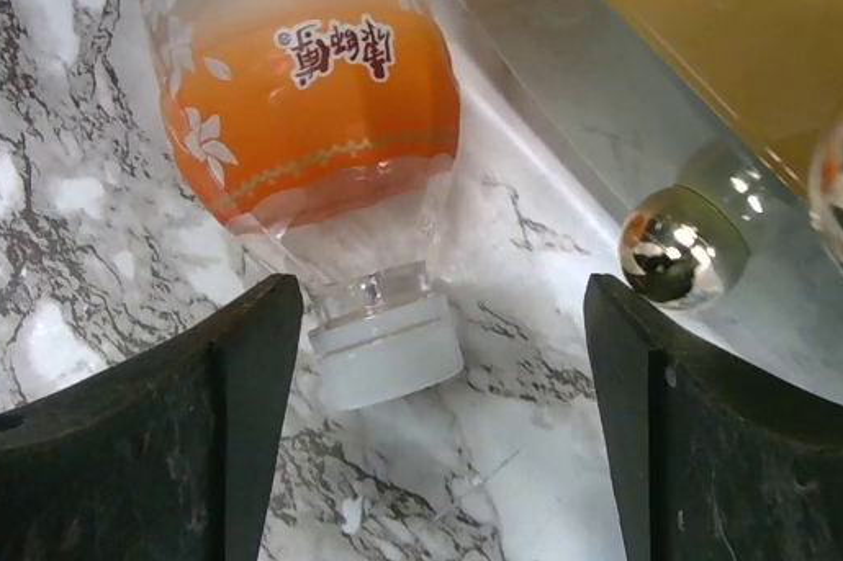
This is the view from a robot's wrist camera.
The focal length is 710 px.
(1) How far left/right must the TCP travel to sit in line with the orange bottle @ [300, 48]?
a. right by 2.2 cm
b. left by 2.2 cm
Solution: b
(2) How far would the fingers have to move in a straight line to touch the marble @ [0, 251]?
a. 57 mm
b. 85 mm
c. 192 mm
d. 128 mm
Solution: d
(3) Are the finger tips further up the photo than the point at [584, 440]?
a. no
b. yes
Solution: b
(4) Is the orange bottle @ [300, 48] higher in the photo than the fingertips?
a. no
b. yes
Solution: b
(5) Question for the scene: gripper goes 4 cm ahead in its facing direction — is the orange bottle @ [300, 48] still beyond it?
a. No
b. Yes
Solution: a
